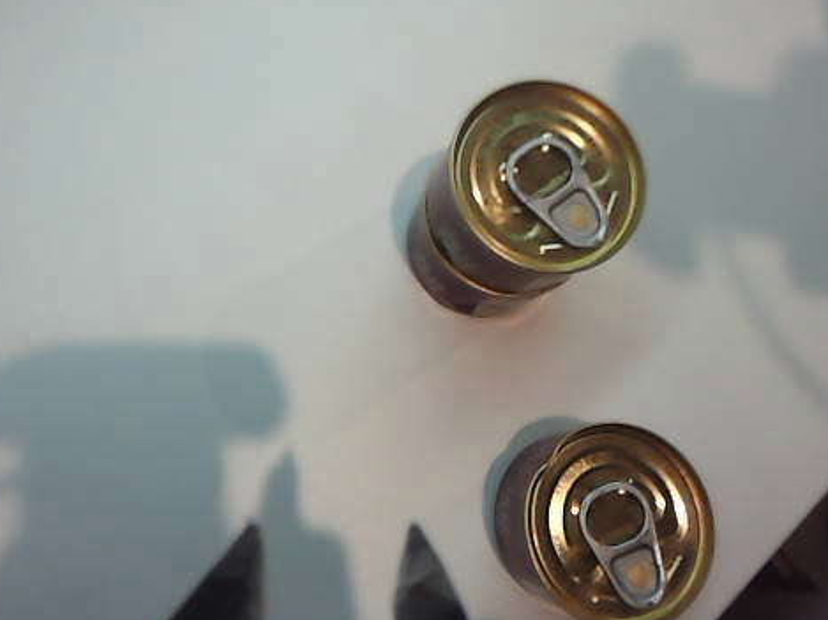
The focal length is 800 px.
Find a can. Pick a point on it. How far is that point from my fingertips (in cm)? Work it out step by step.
Where the fingertips would meet: pixel (333, 556), depth ≈ 9.5 cm
Can: pixel (602, 507), depth ≈ 22.4 cm
Forward = object depth - fingertip depth = 22.4 - 9.5 = 12.9 cm
Right of the fingertips ≈ 6.2 cm
Down from the fingertips ≈ 3.8 cm
Distance = √(forward² + right² + down²) = √(12.9² + 6.2² + 3.8²) = 14.8 cm
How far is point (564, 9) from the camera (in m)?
0.318
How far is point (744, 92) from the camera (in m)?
0.318
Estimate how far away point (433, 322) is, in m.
0.269
